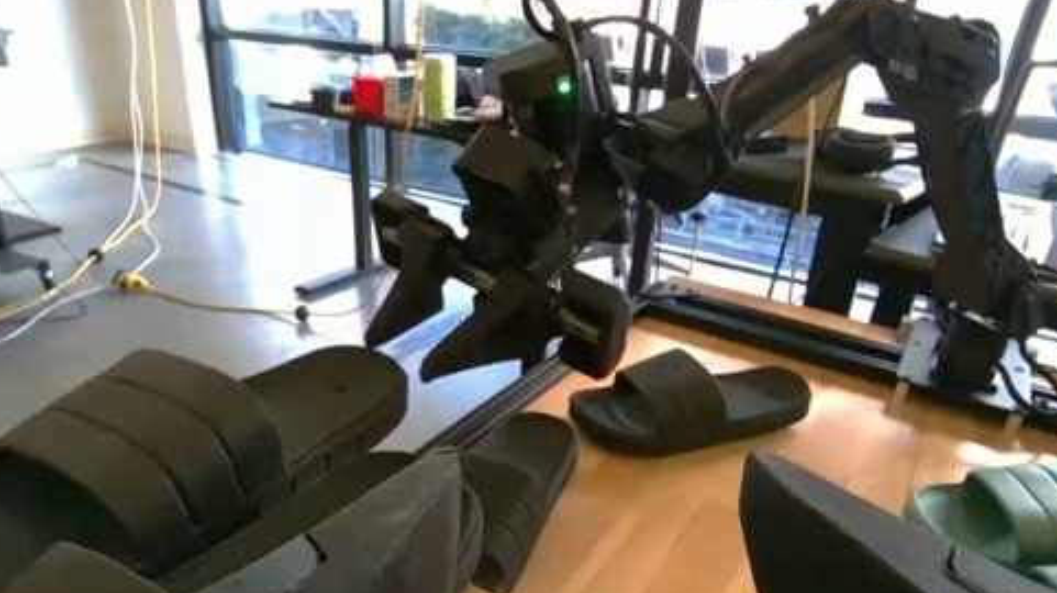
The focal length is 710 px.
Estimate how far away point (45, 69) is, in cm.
416.4
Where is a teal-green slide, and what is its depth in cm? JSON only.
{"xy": [1033, 515], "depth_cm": 48.8}
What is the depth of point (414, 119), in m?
2.399
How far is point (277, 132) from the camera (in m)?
4.736
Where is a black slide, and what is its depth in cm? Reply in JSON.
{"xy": [671, 411], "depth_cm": 60.8}
